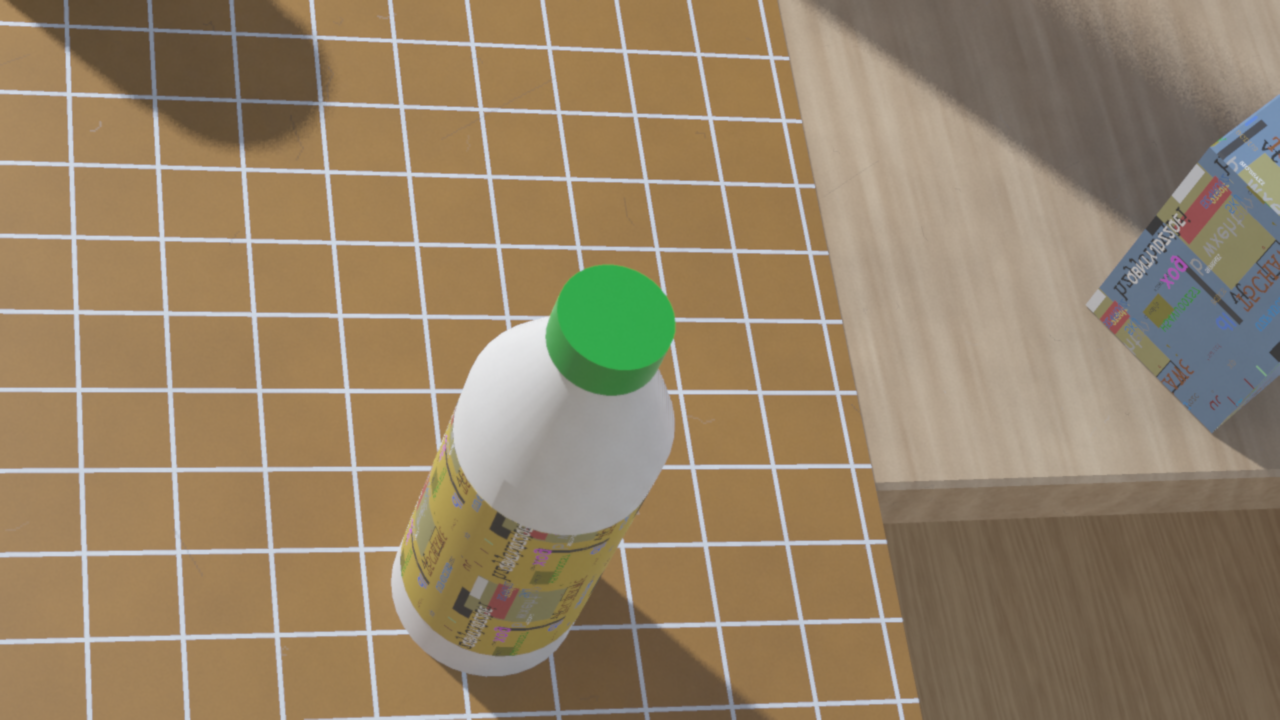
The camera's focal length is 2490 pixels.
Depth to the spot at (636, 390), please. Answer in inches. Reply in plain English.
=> The range from the camera to the spot at (636, 390) is 24.2 inches.
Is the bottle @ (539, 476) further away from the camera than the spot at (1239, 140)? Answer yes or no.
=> no
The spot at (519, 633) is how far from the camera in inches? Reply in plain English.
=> Along the camera's viewing axis, the spot at (519, 633) is 27.7 inches out.
